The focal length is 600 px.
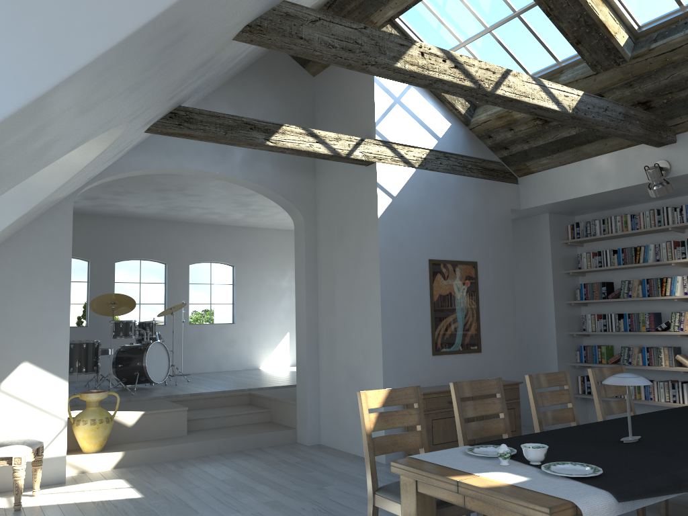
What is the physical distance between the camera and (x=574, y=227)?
7825 millimetres

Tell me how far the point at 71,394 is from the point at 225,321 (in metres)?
4.12

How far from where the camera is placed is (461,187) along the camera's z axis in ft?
22.8

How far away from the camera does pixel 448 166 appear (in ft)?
22.5

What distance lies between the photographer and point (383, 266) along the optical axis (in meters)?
6.19

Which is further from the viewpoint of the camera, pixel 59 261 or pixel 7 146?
pixel 59 261

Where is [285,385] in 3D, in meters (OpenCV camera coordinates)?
(-0.86, 1.89, 8.82)

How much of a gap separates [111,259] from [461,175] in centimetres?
692

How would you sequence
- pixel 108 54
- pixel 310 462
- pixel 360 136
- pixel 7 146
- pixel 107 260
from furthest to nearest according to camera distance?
1. pixel 107 260
2. pixel 360 136
3. pixel 310 462
4. pixel 7 146
5. pixel 108 54

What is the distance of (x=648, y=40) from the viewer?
17.3 feet

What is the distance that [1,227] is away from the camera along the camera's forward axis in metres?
4.37

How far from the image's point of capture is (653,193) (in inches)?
232

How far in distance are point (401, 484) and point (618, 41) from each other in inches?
172

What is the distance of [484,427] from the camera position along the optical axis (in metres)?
4.03

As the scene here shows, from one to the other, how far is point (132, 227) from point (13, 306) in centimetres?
587

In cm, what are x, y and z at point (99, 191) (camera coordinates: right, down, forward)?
(-365, -100, 890)

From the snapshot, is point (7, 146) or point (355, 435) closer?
point (7, 146)

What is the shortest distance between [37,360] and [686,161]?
6428 millimetres

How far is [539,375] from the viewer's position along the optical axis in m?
4.46

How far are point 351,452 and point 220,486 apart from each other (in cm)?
169

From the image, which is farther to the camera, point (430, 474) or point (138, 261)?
point (138, 261)

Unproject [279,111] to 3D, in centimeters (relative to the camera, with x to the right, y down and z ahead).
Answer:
(-77, -177, 718)

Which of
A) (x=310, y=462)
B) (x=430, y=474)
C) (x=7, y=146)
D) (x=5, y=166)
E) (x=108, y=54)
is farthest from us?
(x=310, y=462)
